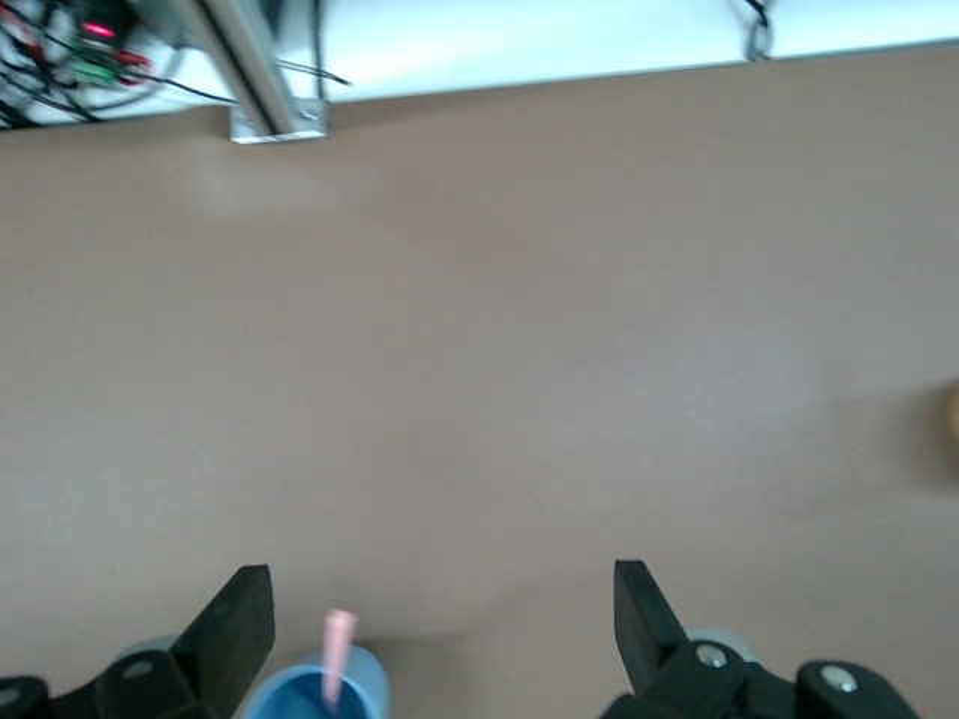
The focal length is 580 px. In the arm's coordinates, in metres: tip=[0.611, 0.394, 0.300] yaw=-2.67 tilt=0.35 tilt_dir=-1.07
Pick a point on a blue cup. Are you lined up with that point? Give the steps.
Blue cup: pixel (291, 695)
Spot straight below the gripper: (471, 526)
Offset right in the picture ≈ -0.118 m
Offset up in the picture ≈ -0.105 m
Picture right, in the arm's axes = (cos(yaw), sin(yaw)) = (cos(-2.67), sin(-2.67)) = (-0.891, -0.454)
Picture up, in the arm's axes = (-sin(yaw), cos(yaw)) = (0.454, -0.891)
Move = offset right * picture right + offset up * picture up = -0.118 * (-0.891, -0.454) + (-0.105) * (0.454, -0.891) = (0.057, 0.147) m
New position = tip + move = (0.611, 0.394) + (0.057, 0.147) = (0.668, 0.541) m
Length of the move = sqrt(0.057^2 + 0.147^2) = 0.158 m
Lined up (within 0.02 m)? 0.158 >= 0.02, so no
